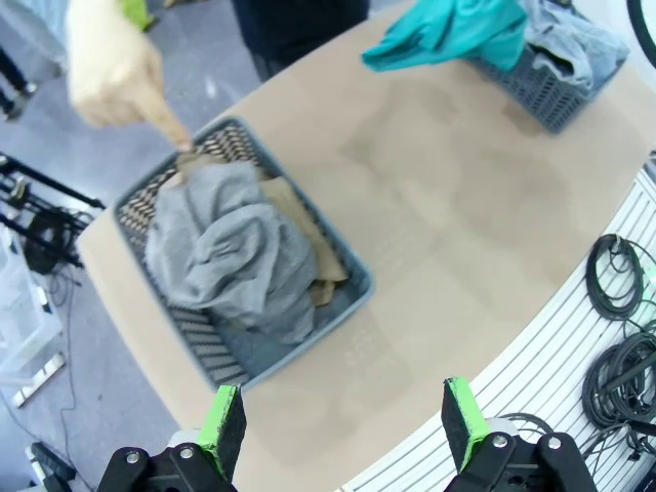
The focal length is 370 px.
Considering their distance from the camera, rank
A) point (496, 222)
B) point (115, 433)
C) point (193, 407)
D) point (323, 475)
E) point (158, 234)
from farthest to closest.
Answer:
1. point (115, 433)
2. point (496, 222)
3. point (193, 407)
4. point (323, 475)
5. point (158, 234)

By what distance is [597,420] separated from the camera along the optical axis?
1.755ft

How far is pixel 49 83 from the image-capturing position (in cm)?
187.4

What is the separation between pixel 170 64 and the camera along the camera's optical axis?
177.3cm

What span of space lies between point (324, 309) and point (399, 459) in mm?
322

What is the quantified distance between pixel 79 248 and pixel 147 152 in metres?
1.236

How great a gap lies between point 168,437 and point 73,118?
1822 millimetres

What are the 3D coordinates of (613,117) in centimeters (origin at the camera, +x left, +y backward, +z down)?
(-58.8, -56.6, -26.5)

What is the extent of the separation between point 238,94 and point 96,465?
6.222ft

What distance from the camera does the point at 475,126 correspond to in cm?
57.6

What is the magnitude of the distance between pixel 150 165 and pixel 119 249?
1.221 metres

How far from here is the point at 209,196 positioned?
0.373 meters

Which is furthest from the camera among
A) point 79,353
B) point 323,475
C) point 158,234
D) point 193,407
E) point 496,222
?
point 79,353

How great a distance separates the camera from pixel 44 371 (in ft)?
4.416

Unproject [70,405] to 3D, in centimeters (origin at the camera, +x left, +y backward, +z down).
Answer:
(120.5, -134.2, 74.8)

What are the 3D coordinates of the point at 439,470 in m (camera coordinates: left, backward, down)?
(-0.203, -0.563, 0.403)

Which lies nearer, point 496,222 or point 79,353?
point 496,222

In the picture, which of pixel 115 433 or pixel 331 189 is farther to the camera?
pixel 115 433

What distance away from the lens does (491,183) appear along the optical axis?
54.9 centimetres

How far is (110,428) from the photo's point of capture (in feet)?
4.308

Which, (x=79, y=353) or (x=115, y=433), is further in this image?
(x=79, y=353)

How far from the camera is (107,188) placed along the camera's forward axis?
1611mm

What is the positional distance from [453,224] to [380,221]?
0.111 metres
